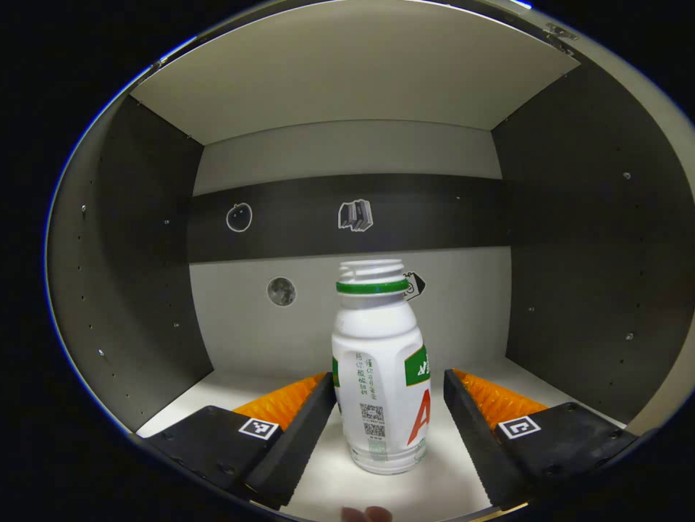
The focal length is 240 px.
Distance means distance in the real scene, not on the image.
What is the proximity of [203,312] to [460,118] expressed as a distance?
52.2 centimetres

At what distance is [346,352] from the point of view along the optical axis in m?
0.106

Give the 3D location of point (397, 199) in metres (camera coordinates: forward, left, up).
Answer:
(0.284, -0.063, 0.091)

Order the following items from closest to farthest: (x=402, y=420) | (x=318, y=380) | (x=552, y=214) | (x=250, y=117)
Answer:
1. (x=402, y=420)
2. (x=318, y=380)
3. (x=552, y=214)
4. (x=250, y=117)

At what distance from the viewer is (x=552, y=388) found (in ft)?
0.528

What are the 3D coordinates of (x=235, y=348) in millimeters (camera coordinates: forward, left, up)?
(303, 177, -146)

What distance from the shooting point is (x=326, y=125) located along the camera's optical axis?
297 millimetres

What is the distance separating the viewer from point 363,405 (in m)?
0.104

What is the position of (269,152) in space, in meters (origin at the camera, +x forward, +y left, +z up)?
(0.299, 0.123, 0.180)

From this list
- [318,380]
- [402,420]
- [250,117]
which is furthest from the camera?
[250,117]

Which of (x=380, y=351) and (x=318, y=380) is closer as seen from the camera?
(x=380, y=351)

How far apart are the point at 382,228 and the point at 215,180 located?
0.274 m

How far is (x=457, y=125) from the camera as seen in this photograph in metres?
0.286

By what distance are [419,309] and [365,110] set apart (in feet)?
1.084

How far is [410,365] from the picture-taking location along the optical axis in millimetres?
104

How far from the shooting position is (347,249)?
0.940 feet

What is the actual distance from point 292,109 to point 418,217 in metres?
0.256

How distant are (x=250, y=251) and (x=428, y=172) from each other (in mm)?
271

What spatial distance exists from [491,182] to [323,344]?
14.08 inches

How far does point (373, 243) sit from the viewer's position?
0.285 metres

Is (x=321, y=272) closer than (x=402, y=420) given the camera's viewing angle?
No

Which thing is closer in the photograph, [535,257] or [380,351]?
[380,351]

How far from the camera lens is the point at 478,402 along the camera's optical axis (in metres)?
0.088
